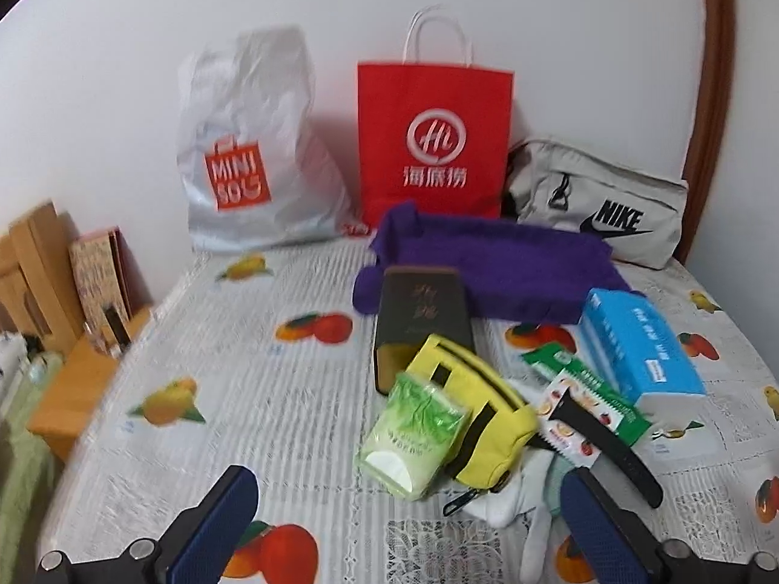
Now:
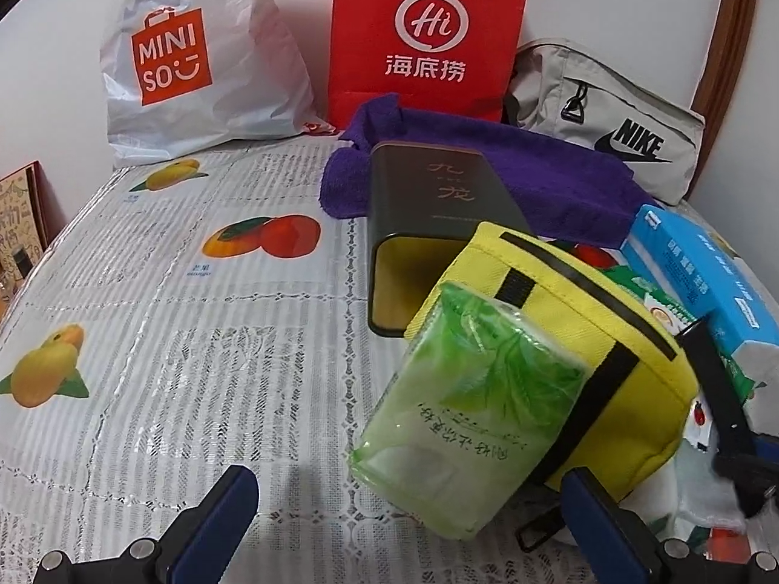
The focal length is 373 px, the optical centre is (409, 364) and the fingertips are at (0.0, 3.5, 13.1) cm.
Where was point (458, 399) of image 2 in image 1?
[403, 427]
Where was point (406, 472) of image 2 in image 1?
[382, 465]
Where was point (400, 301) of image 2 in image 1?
[392, 376]
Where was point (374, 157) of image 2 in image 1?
[383, 280]
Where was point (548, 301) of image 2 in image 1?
[456, 380]
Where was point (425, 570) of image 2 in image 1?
[390, 519]
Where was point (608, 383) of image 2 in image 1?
[482, 422]
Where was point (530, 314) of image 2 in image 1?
[447, 387]
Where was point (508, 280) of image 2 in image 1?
[437, 369]
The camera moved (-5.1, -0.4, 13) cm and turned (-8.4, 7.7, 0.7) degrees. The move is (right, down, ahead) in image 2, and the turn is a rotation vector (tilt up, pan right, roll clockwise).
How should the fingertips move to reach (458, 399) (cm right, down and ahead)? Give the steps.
Match in image 1: (403, 427)
Lens distortion: small
With the camera's turn undone = (403, 427) rotated by (8.4, -7.7, -0.7) degrees = (353, 372)
Parallax in x = 353 - 458 = -105 px
Pixels from centre = 353 - 409 = -56 px
Depth = (focal length × move right - pixels from centre × move ahead) / parallax = (373 × (-5.1) - (-56) × 13) / (-105) = (-1902.3 - (-728)) / (-105) = -1174.3 / (-105) = 11.2 cm
Right of the camera = (x - centre x) × depth / focal length = (458 - 409) × 11.2 / 373 = 1.5 cm
Down from the camera = (y - centre y) × depth / focal length = (399 - 364) × 11.2 / 373 = 1.1 cm
Offset = (right, down, depth) - fingertips = (1.5, 1.1, 11.2) - (0.0, 3.5, 13.1) = (1.5, -2.4, -1.9) cm
If I closed now, would that point be between the fingertips? no
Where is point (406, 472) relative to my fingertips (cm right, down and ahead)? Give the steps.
Match in image 1: (382, 465)
Lens distortion: small
With the camera's turn undone = (382, 465) rotated by (8.4, -7.7, -0.7) degrees = (333, 410)
Parallax in x = 333 - 406 = -73 px
Pixels from centre = 333 - 409 = -76 px
Depth = (focal length × move right - pixels from centre × move ahead) / parallax = (373 × (-5.1) - (-76) × 13) / (-73) = (-1902.3 - (-988)) / (-73) = -914.3 / (-73) = 12.5 cm
Right of the camera = (x - centre x) × depth / focal length = (406 - 409) × 12.5 / 373 = -0.1 cm
Down from the camera = (y - centre y) × depth / focal length = (472 - 364) × 12.5 / 373 = 3.6 cm
Offset = (right, down, depth) - fingertips = (-0.1, 3.6, 12.5) - (0.0, 3.5, 13.1) = (-0.1, 0.1, -0.6) cm
If I closed now, would that point be between the fingertips? yes
